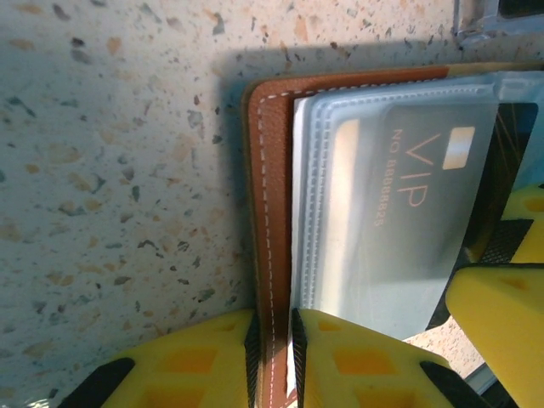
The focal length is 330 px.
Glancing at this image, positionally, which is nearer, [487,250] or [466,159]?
[466,159]

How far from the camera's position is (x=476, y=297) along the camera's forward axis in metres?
0.09

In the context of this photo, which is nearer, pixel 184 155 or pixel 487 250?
pixel 184 155

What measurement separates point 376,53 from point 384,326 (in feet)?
0.28

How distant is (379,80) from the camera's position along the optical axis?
7.9cm

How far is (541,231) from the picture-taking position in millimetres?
102

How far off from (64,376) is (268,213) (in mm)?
53

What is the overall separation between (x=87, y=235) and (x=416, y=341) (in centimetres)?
16.1

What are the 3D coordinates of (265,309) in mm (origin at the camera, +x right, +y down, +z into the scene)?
(-2, 27, 84)

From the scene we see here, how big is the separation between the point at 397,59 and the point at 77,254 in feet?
0.30

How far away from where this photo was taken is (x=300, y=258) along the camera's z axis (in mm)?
82

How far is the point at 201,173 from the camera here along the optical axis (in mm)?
69

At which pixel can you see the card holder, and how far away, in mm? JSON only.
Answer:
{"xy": [268, 212], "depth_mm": 74}

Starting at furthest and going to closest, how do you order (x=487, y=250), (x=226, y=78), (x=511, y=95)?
(x=487, y=250) > (x=511, y=95) > (x=226, y=78)

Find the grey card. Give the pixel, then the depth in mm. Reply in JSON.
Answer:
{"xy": [408, 195], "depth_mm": 87}

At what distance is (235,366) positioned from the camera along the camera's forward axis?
0.199 ft

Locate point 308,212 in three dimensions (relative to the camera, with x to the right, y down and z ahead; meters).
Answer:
(0.008, 0.002, 0.077)

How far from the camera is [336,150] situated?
0.07 metres

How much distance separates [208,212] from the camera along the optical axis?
73 mm
